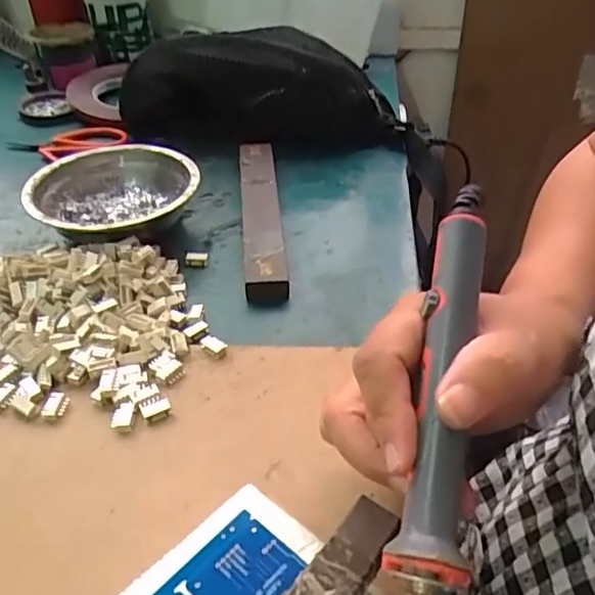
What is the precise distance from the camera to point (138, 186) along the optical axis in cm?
48.7

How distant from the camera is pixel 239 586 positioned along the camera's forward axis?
0.768ft

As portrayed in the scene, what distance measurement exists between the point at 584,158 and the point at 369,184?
0.20 meters

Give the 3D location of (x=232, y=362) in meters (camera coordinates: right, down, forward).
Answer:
(-0.040, 0.040, 0.363)

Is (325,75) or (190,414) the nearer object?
(190,414)

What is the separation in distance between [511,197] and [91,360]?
75.0 centimetres

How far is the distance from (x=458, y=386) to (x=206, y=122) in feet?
1.42

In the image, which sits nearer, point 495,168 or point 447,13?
point 447,13

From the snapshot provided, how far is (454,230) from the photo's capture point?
239 mm

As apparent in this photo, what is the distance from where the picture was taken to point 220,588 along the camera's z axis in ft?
0.77

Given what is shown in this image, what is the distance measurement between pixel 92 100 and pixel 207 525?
1.562ft

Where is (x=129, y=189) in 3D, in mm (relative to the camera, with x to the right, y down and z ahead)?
(-139, -89, 489)

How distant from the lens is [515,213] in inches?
36.53

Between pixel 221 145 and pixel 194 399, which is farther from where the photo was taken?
pixel 221 145

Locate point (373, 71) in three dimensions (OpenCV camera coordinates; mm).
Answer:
(89, -265, 693)

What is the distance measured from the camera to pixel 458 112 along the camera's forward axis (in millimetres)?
830

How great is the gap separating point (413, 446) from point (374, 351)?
0.121 ft

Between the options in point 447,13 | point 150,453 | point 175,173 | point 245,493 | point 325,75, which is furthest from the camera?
point 447,13

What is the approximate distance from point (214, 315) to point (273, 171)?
17.8cm

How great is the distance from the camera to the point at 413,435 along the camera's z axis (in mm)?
211

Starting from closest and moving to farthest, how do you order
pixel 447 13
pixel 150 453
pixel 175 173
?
pixel 150 453 < pixel 175 173 < pixel 447 13

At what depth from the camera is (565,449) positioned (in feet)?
0.99

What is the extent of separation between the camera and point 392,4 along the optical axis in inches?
27.48
